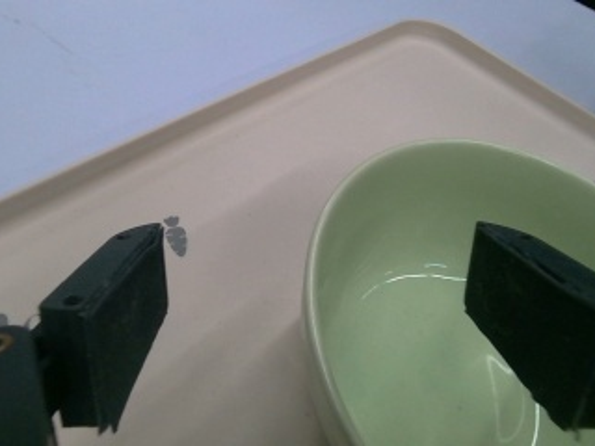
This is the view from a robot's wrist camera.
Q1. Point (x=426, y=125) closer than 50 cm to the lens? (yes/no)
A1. yes

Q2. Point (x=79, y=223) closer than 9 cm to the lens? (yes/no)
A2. no

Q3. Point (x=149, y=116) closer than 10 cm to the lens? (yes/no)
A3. no

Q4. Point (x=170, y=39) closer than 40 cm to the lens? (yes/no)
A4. yes

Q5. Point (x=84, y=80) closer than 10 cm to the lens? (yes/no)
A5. no

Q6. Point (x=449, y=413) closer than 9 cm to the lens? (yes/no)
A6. no

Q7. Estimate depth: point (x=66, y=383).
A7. 6.3 cm

